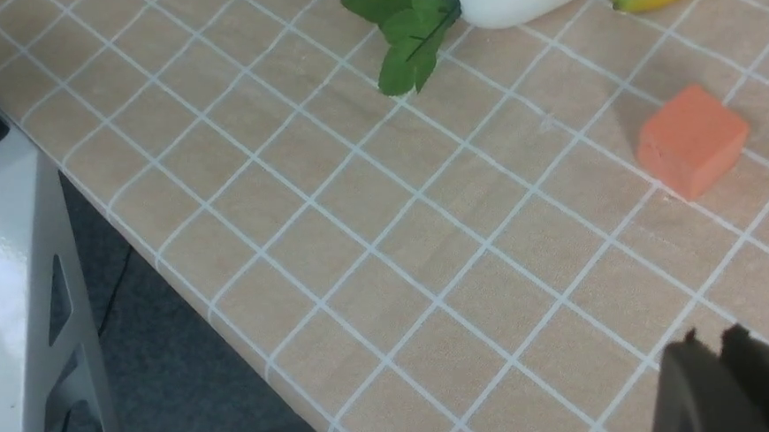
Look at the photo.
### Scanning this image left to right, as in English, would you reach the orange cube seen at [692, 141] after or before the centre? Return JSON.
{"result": "after"}

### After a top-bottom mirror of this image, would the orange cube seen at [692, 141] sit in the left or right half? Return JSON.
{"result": "right"}

